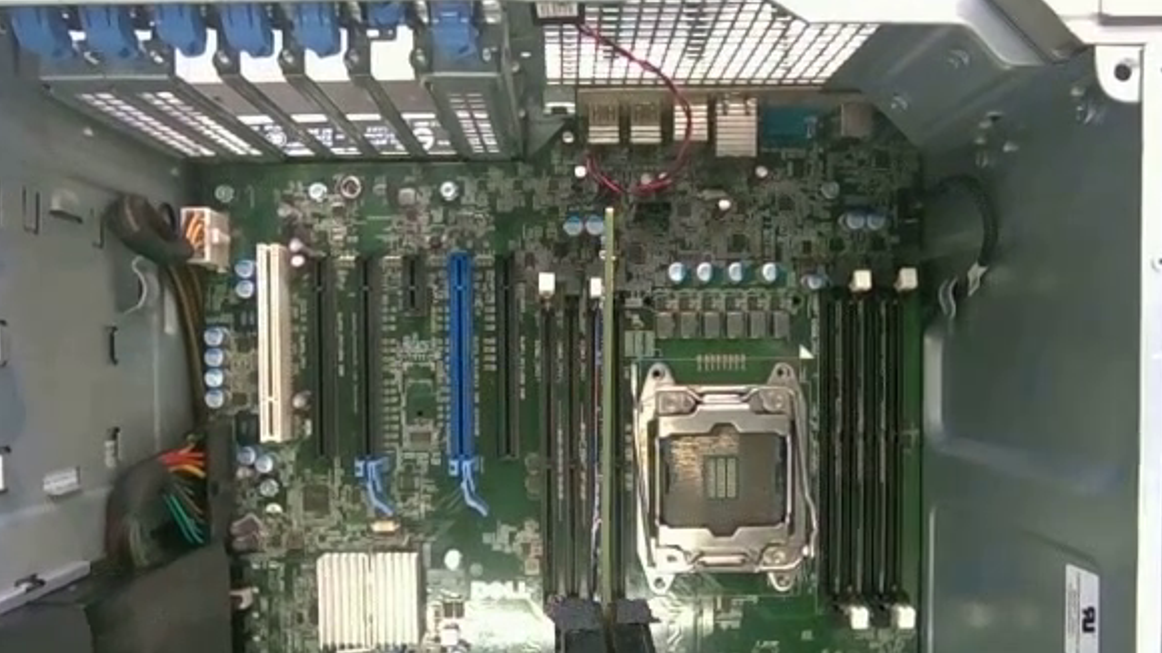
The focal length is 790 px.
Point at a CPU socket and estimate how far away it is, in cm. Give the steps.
Pixel: (720, 449)
Edges: (721, 386), (724, 572)
Span in pixels = √((724 - 721)² + (572 - 386)²) = 186 px
True span ≈ 8.3 cm
Distance = focal length × true span / span in pixels = 790 × 8.3 / 186 = 35.3 cm
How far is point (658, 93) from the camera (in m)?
0.318
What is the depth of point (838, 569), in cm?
35.2
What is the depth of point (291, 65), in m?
0.242
